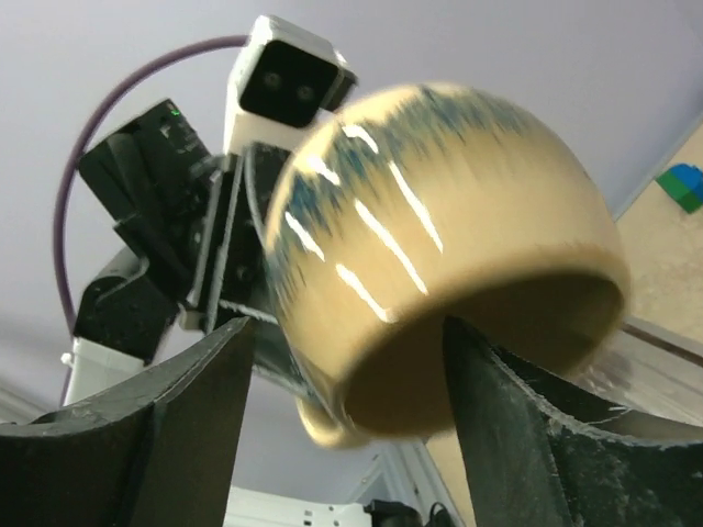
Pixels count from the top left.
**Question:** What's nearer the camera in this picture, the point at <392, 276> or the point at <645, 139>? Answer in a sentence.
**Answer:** In this photo, of the point at <392, 276> and the point at <645, 139>, the one closer to the camera is the point at <392, 276>.

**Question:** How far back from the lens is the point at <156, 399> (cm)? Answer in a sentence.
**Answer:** The camera is separated from the point at <156, 399> by 8.2 centimetres.

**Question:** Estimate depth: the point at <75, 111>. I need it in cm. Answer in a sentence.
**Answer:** The camera is separated from the point at <75, 111> by 59.1 centimetres.

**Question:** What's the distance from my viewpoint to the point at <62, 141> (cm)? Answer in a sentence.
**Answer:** The estimated depth of the point at <62, 141> from the camera is 59.6 centimetres.

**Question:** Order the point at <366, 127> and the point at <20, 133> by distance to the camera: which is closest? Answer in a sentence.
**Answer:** Of the point at <366, 127> and the point at <20, 133>, the one in front from the camera's view is the point at <366, 127>.

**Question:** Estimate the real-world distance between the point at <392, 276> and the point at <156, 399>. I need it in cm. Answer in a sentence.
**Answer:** A straight line from the point at <392, 276> to the point at <156, 399> would be 5.0 centimetres long.

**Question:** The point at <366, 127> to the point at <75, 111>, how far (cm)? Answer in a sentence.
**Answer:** Measured in 3D, the distance from the point at <366, 127> to the point at <75, 111> is 61.3 centimetres.

